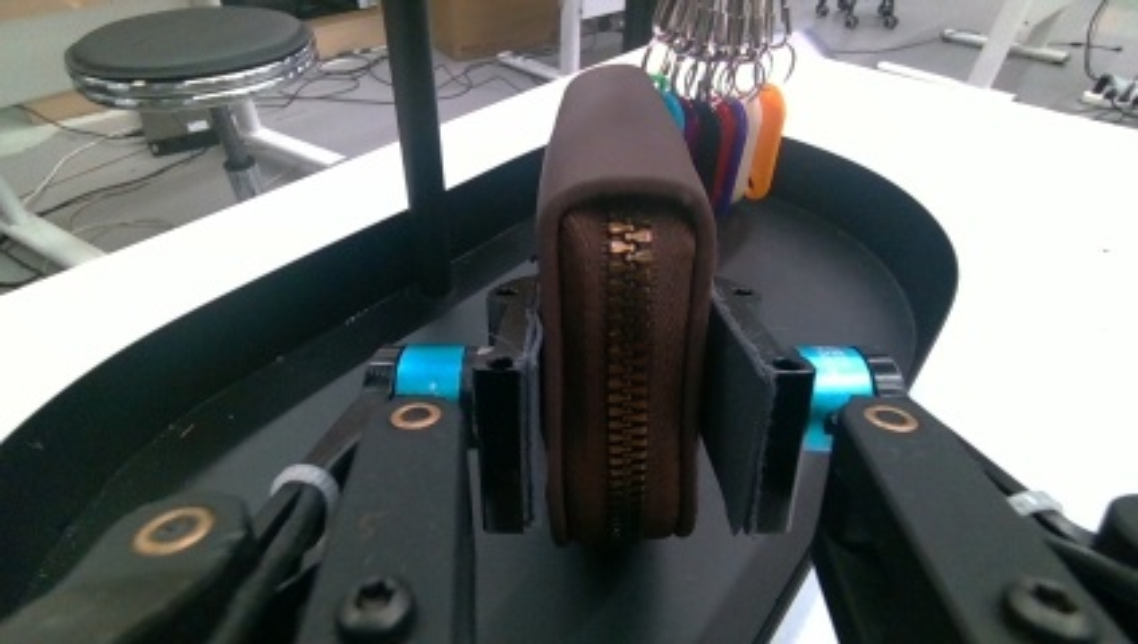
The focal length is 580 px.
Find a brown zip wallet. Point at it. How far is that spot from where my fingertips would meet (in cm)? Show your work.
Where the fingertips would meet: pixel (619, 360), depth ≈ 11.4 cm
Brown zip wallet: pixel (626, 224), depth ≈ 8.2 cm
Ahead = object depth - fingertip depth = 8.2 - 11.4 = -3.2 cm
Right of the fingertips ≈ -0.2 cm
Down from the fingertips ≈ -2.1 cm
Straight-line distance = sqrt(ahead^2 + right^2 + down^2) = sqrt((-3.2)^2 + (-0.2)^2 + (-2.1)^2) = 3.8 cm
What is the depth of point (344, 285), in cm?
18.5
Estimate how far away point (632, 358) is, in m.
0.089
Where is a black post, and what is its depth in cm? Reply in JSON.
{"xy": [417, 170], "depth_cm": 17.6}
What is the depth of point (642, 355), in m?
0.089
